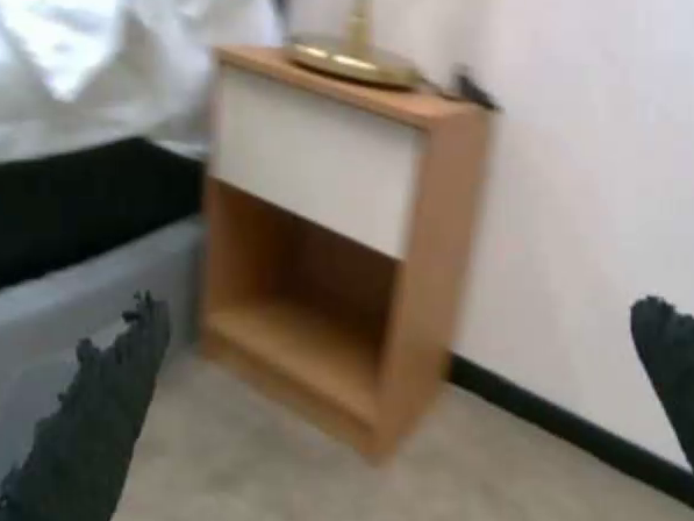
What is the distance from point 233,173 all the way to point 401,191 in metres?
0.312

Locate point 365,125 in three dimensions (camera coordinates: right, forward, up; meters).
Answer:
(0.028, 0.838, 0.146)

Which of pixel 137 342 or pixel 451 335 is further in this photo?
pixel 451 335

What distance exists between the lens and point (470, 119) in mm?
944

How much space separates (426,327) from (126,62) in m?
0.560

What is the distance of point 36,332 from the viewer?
773 millimetres

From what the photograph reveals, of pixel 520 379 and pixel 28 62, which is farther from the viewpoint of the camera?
pixel 520 379

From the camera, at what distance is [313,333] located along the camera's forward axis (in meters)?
1.106

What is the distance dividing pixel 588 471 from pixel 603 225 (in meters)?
0.338

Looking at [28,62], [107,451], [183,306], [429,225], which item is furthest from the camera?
[183,306]

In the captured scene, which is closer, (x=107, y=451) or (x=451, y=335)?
(x=107, y=451)

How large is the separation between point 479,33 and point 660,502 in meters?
0.723

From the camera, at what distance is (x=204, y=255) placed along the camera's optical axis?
1.074 meters

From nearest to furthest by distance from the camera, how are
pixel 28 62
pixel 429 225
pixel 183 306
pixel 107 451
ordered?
pixel 107 451 < pixel 28 62 < pixel 429 225 < pixel 183 306

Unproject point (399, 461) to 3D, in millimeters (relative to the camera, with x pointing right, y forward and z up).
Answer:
(90, 947, -257)

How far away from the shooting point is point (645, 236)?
972 millimetres

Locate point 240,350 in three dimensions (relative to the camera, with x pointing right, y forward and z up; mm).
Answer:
(-197, 1048, -127)

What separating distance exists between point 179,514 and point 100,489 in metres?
0.748

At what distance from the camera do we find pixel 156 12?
0.786 metres

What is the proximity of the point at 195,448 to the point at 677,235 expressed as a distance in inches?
33.09

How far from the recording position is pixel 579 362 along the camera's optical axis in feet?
3.454

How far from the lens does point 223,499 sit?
813 millimetres

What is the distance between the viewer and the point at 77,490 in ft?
0.282
